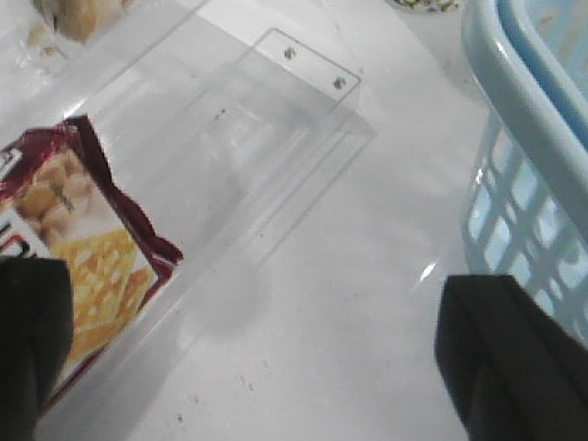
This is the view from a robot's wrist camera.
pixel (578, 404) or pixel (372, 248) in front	Pixel (578, 404).
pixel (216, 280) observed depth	376 millimeters.
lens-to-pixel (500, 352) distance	91 millimeters.
